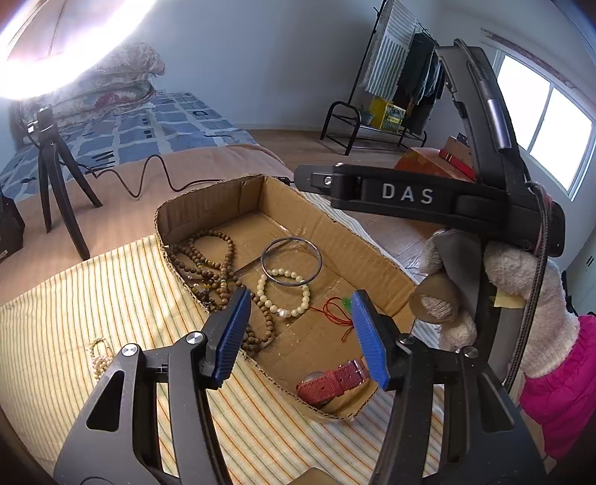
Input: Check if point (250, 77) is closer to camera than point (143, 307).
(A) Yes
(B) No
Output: (B) No
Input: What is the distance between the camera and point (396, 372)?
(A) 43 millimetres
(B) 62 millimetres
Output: (B) 62 millimetres
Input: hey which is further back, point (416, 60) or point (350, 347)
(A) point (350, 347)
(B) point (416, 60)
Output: (B) point (416, 60)
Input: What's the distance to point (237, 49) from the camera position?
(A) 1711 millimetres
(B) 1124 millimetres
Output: (B) 1124 millimetres
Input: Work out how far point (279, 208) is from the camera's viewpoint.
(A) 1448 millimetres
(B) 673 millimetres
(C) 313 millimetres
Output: (C) 313 millimetres
